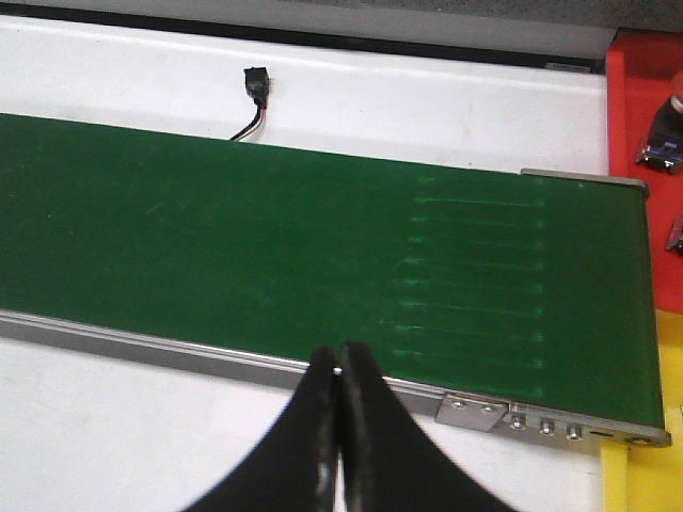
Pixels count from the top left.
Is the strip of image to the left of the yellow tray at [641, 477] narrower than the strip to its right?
no

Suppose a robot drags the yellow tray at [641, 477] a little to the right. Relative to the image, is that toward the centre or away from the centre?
away from the centre

